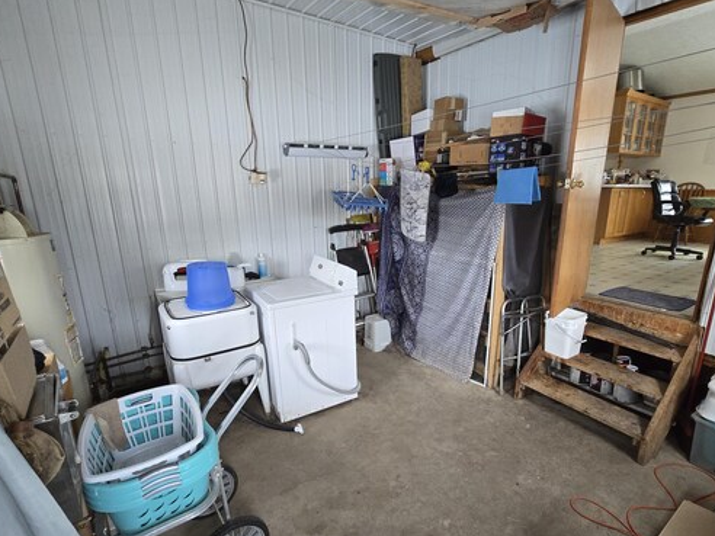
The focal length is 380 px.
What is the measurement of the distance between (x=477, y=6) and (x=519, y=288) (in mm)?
1796

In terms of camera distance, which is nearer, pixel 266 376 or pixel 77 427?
pixel 77 427

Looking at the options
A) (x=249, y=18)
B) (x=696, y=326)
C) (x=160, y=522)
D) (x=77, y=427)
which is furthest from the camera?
(x=249, y=18)

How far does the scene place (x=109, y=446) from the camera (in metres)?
1.57

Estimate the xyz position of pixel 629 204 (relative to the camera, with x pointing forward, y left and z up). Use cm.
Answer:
(582, -446, 103)

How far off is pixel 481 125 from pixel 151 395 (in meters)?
3.12

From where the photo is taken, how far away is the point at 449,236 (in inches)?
114

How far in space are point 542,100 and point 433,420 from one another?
2485 millimetres

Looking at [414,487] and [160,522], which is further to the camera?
[414,487]

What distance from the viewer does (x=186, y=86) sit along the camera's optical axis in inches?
114

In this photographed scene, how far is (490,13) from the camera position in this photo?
8.34 feet

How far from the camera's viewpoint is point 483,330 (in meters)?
2.82

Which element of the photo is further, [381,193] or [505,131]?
[381,193]

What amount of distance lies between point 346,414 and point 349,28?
318cm

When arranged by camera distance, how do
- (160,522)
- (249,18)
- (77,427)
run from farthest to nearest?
(249,18)
(77,427)
(160,522)

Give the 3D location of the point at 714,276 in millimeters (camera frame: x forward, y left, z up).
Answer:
(1939, -2026, -51)

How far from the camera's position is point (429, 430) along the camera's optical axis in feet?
7.45

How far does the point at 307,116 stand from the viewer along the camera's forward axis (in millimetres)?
3395

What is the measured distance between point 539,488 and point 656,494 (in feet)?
1.86

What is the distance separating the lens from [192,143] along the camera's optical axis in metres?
2.96

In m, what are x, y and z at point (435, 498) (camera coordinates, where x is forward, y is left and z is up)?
(1.75, -0.39, -1.14)

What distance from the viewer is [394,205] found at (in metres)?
3.31

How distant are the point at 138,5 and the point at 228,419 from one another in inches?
105
